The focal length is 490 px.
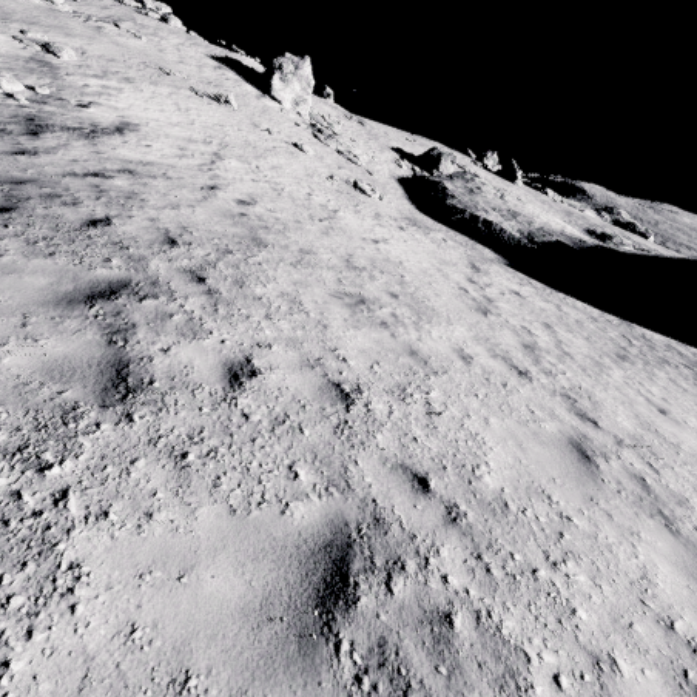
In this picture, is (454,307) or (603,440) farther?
(454,307)

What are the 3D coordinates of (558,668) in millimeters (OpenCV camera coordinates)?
(1299, 1986, 2971)

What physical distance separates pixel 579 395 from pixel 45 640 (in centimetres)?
787

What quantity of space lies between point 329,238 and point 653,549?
9534 mm

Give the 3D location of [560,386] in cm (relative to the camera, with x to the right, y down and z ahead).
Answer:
(345, 64, 822)

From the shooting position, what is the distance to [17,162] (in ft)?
29.5

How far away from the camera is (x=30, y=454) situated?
314 centimetres

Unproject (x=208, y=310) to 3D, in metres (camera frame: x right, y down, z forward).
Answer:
(-1.68, -0.44, 5.89)

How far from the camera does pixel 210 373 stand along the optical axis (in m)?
4.68

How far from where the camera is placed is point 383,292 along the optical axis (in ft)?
31.3

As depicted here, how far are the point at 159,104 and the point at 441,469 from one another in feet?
67.0

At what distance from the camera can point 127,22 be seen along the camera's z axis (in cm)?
3105

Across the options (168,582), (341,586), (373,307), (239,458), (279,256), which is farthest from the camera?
(279,256)

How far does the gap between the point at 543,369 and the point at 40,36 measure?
2367 cm

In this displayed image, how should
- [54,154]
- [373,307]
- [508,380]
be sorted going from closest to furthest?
[508,380] → [373,307] → [54,154]

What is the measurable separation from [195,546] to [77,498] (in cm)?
80

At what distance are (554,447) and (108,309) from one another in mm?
5271

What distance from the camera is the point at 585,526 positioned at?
4526 millimetres

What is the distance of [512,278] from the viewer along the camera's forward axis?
2093cm

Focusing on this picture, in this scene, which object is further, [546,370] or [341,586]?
[546,370]

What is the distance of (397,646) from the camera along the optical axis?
2.76m

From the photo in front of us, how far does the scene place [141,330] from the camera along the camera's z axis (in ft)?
16.3

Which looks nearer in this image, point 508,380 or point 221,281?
point 221,281
